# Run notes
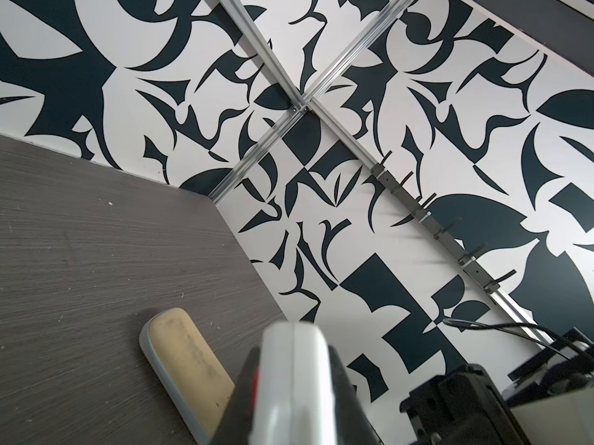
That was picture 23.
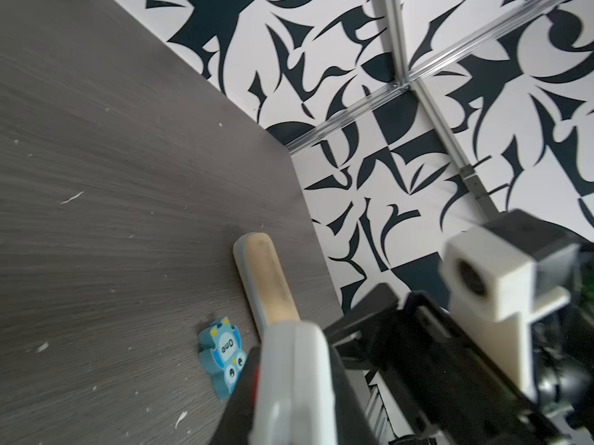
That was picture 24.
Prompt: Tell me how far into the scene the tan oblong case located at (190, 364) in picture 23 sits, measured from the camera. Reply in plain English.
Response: Measured from the camera, the tan oblong case located at (190, 364) in picture 23 is 38.4 cm away.

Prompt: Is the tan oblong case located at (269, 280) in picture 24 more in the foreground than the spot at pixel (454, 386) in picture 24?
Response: no

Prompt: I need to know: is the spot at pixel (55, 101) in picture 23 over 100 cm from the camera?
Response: no

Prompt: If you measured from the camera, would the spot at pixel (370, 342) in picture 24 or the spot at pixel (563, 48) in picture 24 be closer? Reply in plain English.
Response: The nearer to the camera, of the spot at pixel (370, 342) in picture 24 and the spot at pixel (563, 48) in picture 24, is the spot at pixel (370, 342) in picture 24.

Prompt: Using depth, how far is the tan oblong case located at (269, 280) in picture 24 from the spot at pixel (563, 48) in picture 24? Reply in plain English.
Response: The segment joining the tan oblong case located at (269, 280) in picture 24 and the spot at pixel (563, 48) in picture 24 has a length of 94.0 cm.

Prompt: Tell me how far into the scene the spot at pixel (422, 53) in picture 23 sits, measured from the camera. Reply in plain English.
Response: Along the camera's viewing axis, the spot at pixel (422, 53) in picture 23 is 80.6 cm out.

